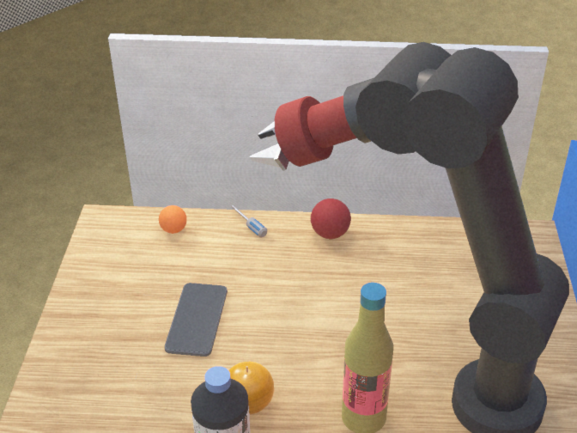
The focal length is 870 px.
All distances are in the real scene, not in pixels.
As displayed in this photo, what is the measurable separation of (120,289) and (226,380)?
380 mm

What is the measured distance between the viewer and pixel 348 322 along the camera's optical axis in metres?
1.288

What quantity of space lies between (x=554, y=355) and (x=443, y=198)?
673 millimetres

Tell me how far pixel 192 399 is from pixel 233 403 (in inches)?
2.06

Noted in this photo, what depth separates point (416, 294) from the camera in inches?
52.46

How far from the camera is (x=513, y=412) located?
111.3 centimetres

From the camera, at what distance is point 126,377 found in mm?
1211

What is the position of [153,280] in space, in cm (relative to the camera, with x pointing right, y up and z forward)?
(-21.0, -10.0, 136.1)

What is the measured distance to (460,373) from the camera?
116.5cm

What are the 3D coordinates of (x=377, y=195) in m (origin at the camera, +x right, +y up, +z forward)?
(0.192, 0.045, 1.869)

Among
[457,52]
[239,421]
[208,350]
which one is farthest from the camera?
[208,350]

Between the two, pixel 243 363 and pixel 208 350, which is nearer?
pixel 243 363

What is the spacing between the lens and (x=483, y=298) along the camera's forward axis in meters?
1.016

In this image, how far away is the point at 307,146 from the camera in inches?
40.95

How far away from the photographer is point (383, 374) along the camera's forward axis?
1.064 m

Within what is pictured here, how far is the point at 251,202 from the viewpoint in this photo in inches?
74.89

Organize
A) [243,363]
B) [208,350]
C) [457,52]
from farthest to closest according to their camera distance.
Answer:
[208,350] → [243,363] → [457,52]

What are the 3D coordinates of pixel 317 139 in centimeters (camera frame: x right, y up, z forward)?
(3.5, 9.3, 104.6)

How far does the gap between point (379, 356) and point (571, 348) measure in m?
0.360

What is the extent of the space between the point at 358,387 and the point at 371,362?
49mm

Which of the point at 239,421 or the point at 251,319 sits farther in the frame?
the point at 251,319
